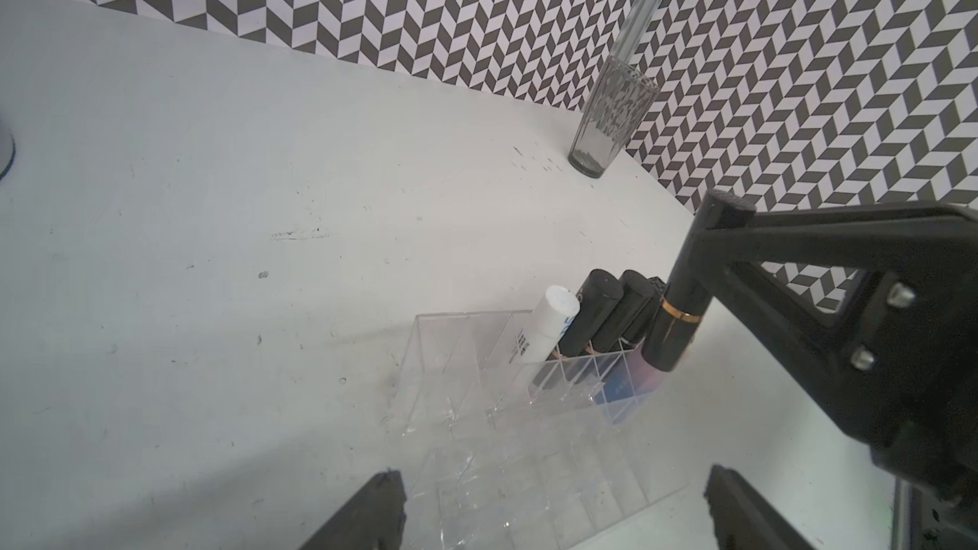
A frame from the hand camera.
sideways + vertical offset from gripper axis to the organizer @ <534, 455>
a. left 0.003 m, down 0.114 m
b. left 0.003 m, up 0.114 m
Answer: a.
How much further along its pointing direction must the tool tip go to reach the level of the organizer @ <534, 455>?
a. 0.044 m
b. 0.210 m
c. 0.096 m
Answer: c.
